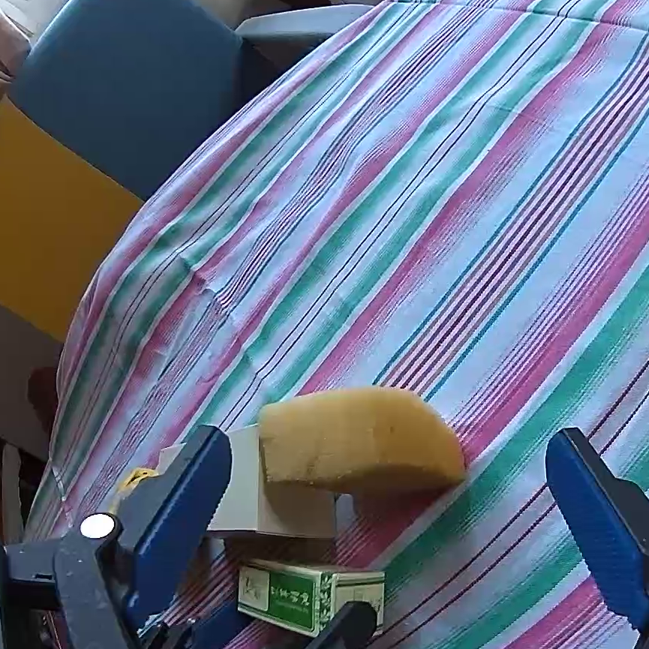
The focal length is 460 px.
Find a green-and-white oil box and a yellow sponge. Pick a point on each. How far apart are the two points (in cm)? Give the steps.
Green-and-white oil box: pixel (301, 599), depth: about 16.3 cm
Yellow sponge: pixel (347, 440), depth: about 16.1 cm
Gap across the image: about 7.8 cm
Depth gap = 16.3 - 16.1 = 0.2 cm
Straight-line distance = sqrt(gap across the image^2 + depth gap^2) = sqrt(7.8^2 + 0.2^2) = 7.8 cm
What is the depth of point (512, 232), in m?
0.223
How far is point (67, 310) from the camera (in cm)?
82.1
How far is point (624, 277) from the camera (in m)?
0.177
